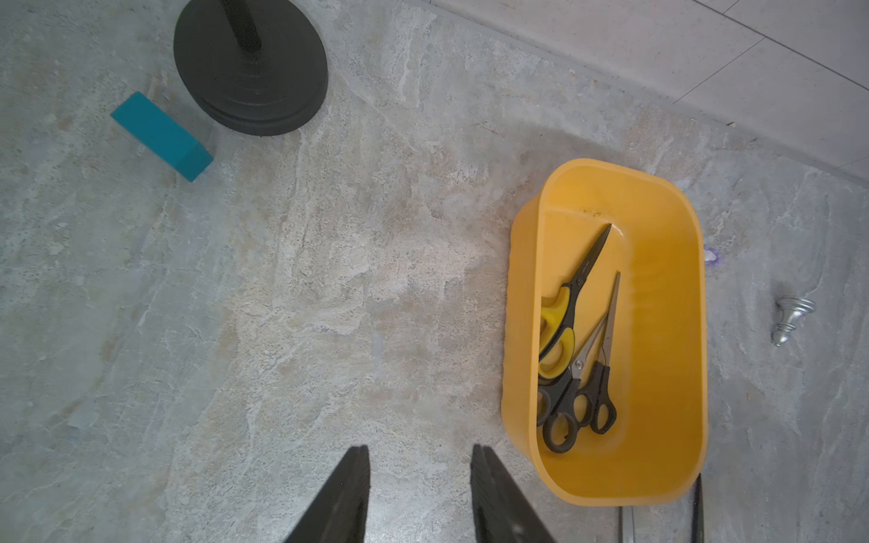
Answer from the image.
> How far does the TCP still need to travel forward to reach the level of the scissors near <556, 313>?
171mm
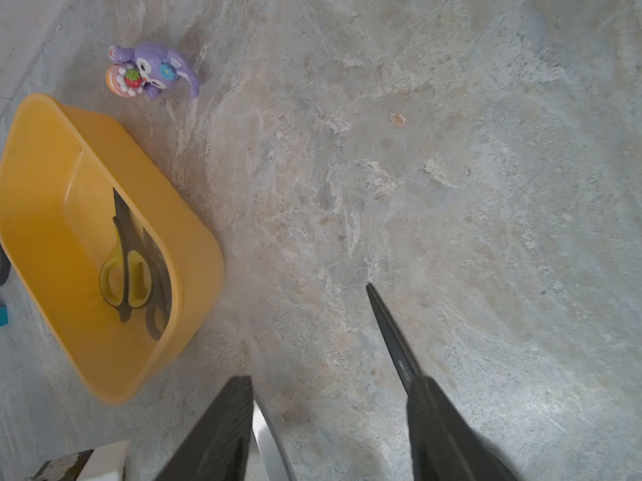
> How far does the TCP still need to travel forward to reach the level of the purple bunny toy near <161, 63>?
234mm
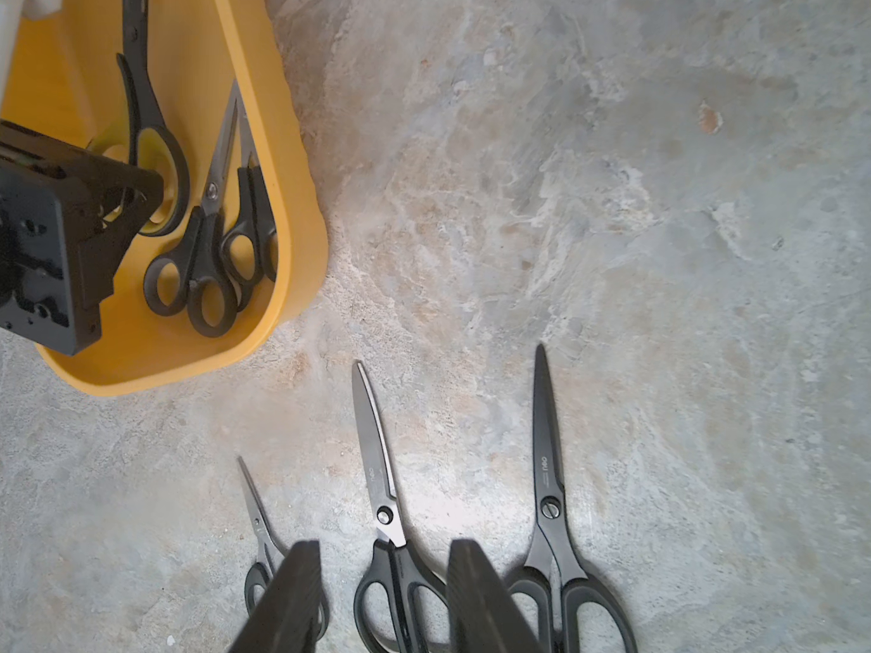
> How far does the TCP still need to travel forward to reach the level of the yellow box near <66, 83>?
233mm
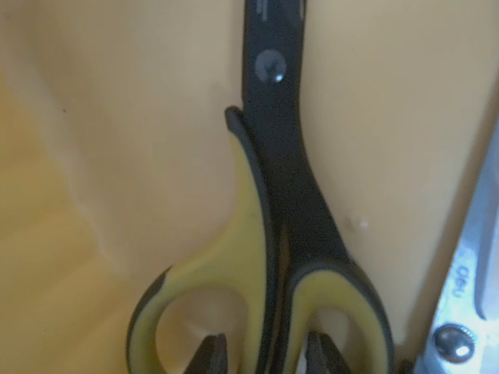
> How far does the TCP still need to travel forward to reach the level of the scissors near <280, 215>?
9mm
